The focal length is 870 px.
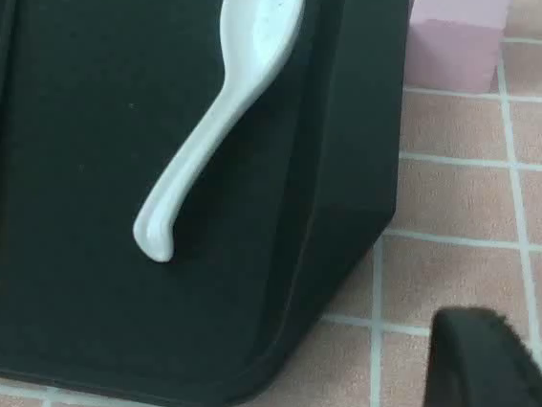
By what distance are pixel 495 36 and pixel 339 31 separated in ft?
0.20

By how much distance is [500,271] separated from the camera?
30.5 centimetres

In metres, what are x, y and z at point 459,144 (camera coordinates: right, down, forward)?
(0.073, -0.023, 0.349)

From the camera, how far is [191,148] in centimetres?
31.7

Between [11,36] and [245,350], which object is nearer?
[245,350]

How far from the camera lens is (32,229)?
1.017ft

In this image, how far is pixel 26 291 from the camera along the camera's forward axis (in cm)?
29.0

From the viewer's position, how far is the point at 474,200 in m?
0.33

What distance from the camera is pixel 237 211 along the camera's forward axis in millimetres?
317

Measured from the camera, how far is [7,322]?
0.28 meters

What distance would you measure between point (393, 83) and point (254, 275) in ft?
0.29

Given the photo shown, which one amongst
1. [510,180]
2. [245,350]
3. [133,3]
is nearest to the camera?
[245,350]

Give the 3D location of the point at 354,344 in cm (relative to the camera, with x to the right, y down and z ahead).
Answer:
(2.6, 4.5, 28.3)

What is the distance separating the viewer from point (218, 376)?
26.8 cm

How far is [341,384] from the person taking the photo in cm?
27.3

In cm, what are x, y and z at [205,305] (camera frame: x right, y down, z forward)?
(-2.2, 3.4, 28.8)

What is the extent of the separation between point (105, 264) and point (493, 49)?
0.581ft

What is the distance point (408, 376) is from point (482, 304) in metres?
0.04

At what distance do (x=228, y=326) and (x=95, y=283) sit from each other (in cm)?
4.9

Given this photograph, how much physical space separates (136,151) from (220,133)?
0.04 m

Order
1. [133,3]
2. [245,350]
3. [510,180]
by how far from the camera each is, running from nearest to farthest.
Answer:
[245,350], [510,180], [133,3]

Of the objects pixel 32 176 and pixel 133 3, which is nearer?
pixel 32 176
